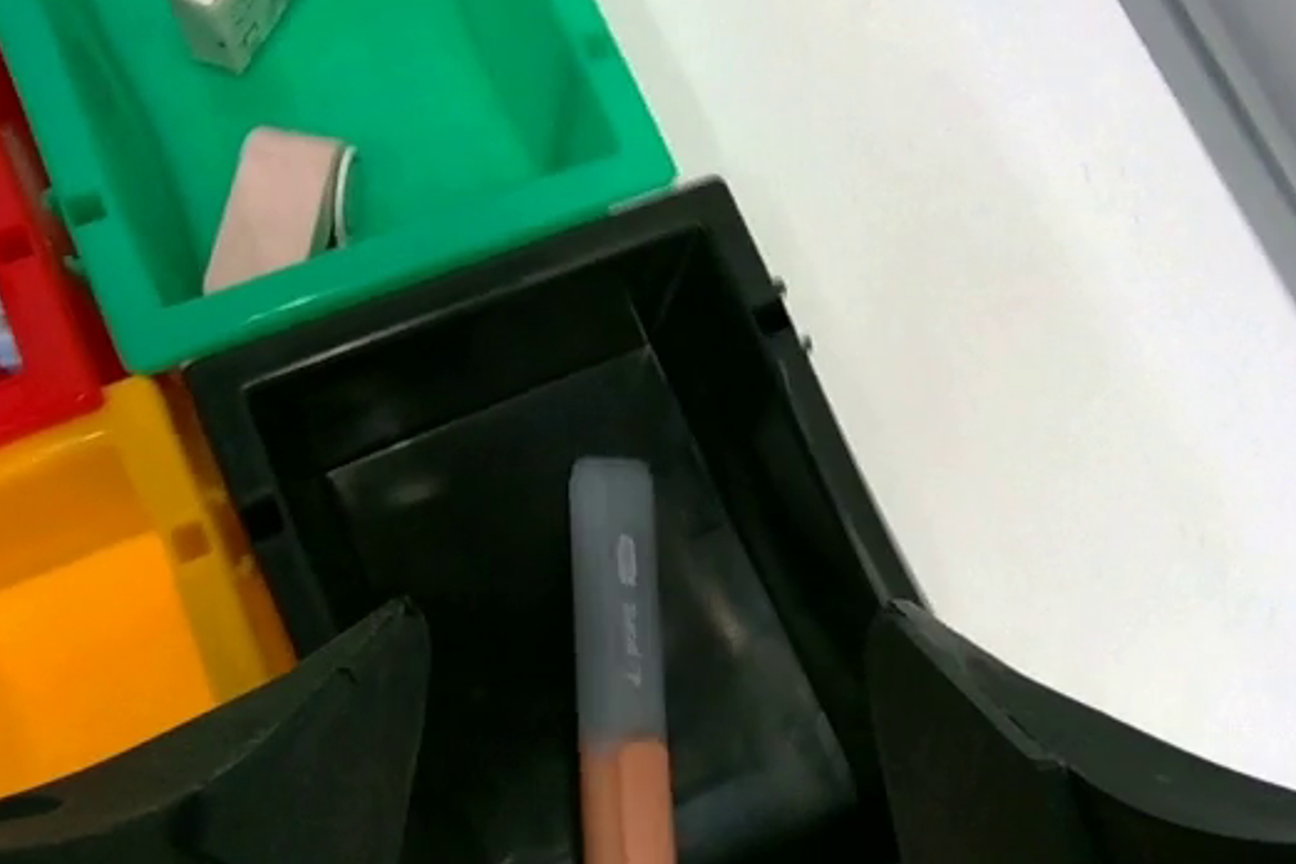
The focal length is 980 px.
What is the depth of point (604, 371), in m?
0.280
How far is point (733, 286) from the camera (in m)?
0.211
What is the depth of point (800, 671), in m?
0.273
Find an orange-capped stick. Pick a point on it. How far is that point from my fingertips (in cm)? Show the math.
Where the fingertips would meet: pixel (647, 628), depth ≈ 14.9 cm
Orange-capped stick: pixel (629, 810), depth ≈ 24.3 cm
Forward = object depth − fingertip depth = 24.3 − 14.9 = 9.4 cm
Right of the fingertips ≈ -0.6 cm
Down from the fingertips ≈ 5.9 cm
Distance = √(forward² + right² + down²) = √(9.4² + (-0.6)² + 5.9²) = 11.1 cm
